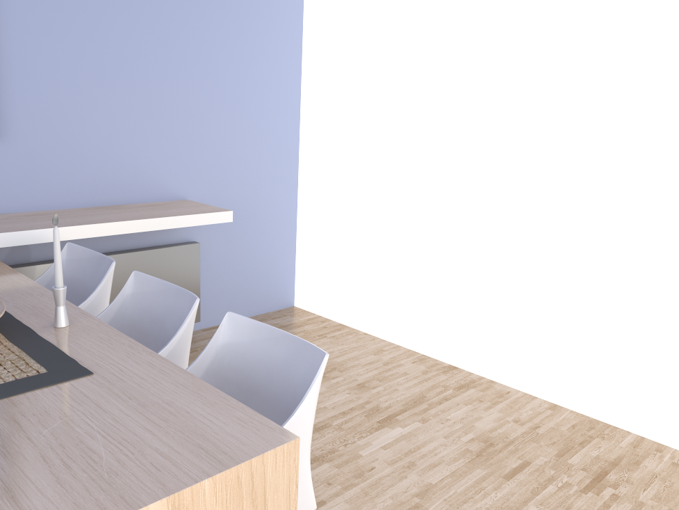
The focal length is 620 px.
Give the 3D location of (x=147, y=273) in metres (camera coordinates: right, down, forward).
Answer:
(-1.09, 0.10, 3.51)

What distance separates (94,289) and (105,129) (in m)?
1.07

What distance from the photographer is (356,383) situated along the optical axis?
10.7 feet

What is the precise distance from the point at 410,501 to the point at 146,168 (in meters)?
2.28

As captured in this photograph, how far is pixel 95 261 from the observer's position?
260 cm

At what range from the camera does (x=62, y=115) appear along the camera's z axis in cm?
309

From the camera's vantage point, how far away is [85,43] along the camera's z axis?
3.10 meters

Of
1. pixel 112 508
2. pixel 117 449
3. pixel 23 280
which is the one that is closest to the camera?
pixel 112 508

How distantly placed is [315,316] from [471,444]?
70.5 inches

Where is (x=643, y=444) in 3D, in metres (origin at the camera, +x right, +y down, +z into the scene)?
(1.37, 0.86, 2.78)

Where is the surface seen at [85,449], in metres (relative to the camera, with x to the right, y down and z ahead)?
(-0.51, 0.39, 1.23)

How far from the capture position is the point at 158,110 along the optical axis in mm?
3453

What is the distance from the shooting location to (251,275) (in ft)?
13.7

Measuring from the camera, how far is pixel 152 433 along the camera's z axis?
130 cm

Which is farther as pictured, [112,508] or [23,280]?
[23,280]

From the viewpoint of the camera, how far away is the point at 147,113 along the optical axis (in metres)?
3.41

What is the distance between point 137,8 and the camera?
10.7 ft

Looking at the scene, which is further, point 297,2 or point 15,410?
point 297,2

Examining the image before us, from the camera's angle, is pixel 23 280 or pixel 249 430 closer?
pixel 249 430

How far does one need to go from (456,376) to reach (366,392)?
569 millimetres

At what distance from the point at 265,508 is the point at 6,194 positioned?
2380 mm

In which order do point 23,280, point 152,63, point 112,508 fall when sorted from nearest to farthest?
point 112,508
point 23,280
point 152,63

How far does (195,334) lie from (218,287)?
1.10 feet
